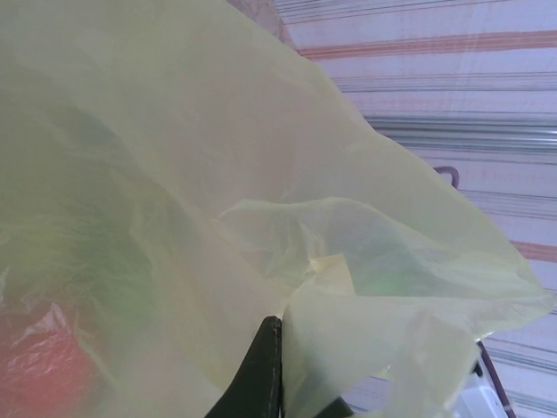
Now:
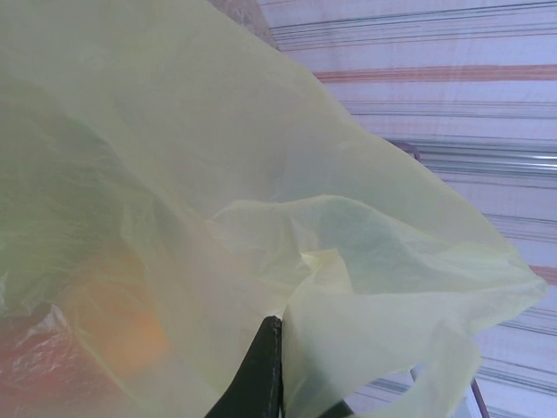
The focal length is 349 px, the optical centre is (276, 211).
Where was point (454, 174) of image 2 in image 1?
[469, 152]
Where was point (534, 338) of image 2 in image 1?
[551, 320]
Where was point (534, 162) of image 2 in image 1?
[554, 138]
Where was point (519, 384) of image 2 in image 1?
[534, 367]
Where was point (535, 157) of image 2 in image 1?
[555, 132]
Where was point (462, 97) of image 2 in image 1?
[477, 69]
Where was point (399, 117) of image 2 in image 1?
[411, 92]
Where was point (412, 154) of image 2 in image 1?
[424, 132]
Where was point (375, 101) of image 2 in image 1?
[385, 76]
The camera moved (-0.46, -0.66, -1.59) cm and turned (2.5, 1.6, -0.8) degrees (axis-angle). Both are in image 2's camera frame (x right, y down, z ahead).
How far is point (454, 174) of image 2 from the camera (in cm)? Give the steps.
In image 1: (469, 152)
Lens distortion: small
Corrected for the turn = (469, 152) rotated by (-2.5, -1.6, 0.8) degrees = (456, 171)
Disparity in y = 171 - 174 = -3 px, too small to triangulate
Depth ≈ 82.8 cm
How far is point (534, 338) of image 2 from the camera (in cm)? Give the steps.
In image 1: (551, 320)
Lens distortion: small
Corrected for the turn = (551, 320) rotated by (-2.5, -1.6, 0.8) degrees = (538, 338)
Disparity in x = 538 - 534 = 4 px, too small to triangulate
Depth ≈ 71.5 cm
